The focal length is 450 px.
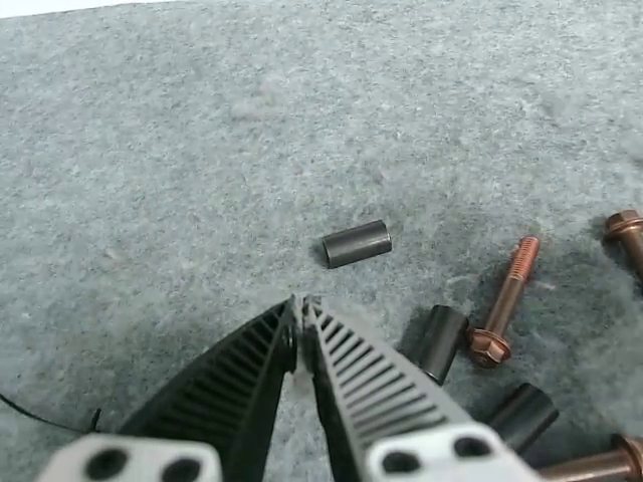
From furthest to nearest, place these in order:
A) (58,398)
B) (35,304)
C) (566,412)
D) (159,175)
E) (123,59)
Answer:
(123,59)
(159,175)
(35,304)
(58,398)
(566,412)

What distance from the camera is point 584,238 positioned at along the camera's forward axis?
0.231 metres

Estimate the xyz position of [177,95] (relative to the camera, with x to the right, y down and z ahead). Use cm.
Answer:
(-10.4, -10.3, 32.5)

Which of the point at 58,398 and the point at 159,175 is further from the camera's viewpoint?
the point at 159,175

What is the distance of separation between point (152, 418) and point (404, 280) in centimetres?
16.1

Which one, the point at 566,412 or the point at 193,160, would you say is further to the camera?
the point at 193,160

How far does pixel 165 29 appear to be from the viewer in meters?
0.371

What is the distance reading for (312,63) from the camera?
33.1 centimetres

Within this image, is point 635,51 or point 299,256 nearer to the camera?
point 299,256

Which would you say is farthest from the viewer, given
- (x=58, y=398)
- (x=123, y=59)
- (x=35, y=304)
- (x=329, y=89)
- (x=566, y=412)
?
(x=123, y=59)

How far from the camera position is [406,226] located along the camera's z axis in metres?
0.246

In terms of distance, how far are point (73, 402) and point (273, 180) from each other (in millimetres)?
154

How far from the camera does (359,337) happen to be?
0.361 feet

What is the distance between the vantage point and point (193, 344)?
220 millimetres

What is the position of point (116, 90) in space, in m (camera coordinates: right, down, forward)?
(-0.151, -0.110, 0.334)

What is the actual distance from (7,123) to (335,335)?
1.086ft

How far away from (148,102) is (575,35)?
30.6 centimetres

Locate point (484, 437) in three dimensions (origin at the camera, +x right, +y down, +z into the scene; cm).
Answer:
(2.7, 3.3, 7.6)

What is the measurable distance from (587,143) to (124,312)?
0.275 m

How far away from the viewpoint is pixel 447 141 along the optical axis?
0.277 m

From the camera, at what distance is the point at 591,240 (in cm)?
23.0

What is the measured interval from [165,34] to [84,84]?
0.076 meters

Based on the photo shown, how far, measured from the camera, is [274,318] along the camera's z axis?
0.402 ft
